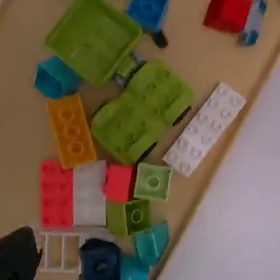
left/right shift for the white brick at (x=206, y=129): 2.8 cm right
the orange-yellow block at (x=71, y=130) left-right relation to gripper: left
side offset from the fingertips to the dark blue block at (x=99, y=265): 6.5 cm left
the orange-yellow block at (x=71, y=130) forward distance from tips along the gripper's pointing direction: 17.6 cm
the dark blue block at (x=99, y=265) up/down from approach axis (gripper frame): 13.2 cm down
jaw tips to the white brick at (x=206, y=129) forward along the approach axis: 18.9 cm
